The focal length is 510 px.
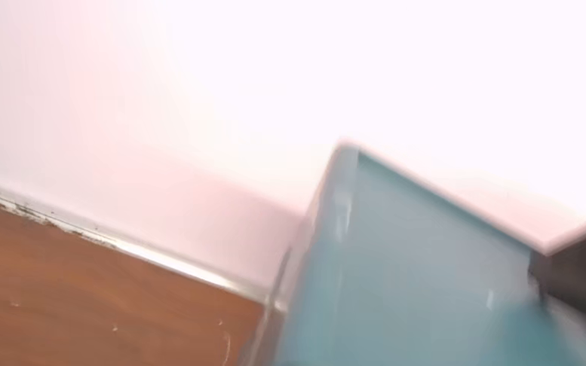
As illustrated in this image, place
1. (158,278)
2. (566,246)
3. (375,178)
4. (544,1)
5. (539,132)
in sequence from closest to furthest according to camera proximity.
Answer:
1. (566,246)
2. (375,178)
3. (544,1)
4. (539,132)
5. (158,278)

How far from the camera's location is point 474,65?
451mm

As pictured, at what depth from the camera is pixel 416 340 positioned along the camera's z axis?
177mm

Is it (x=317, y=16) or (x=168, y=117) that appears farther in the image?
(x=168, y=117)

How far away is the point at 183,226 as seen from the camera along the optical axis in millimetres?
543

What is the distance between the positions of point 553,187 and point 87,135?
44.4 cm

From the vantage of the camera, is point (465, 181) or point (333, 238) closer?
point (333, 238)

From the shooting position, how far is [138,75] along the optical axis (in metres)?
0.495

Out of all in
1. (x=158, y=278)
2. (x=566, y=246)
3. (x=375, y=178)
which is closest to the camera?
(x=566, y=246)

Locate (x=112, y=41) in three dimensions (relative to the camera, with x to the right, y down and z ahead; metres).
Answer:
(-0.137, -0.105, 0.487)

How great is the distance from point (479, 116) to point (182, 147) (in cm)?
27.7

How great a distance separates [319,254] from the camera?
0.657ft

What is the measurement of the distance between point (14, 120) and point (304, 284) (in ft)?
1.362

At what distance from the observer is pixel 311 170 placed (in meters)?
0.510

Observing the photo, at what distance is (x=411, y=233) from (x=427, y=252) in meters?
0.015

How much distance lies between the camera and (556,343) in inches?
8.51

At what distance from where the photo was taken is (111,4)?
1.566ft

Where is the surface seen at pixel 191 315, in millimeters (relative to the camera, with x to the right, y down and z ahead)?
(-85, 113, 482)

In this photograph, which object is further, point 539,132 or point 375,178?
point 539,132

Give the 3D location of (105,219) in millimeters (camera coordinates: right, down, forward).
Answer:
(-168, 37, 548)

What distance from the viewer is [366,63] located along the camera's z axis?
1.529 ft

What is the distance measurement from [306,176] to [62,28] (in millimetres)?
220

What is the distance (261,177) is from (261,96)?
7.3 cm
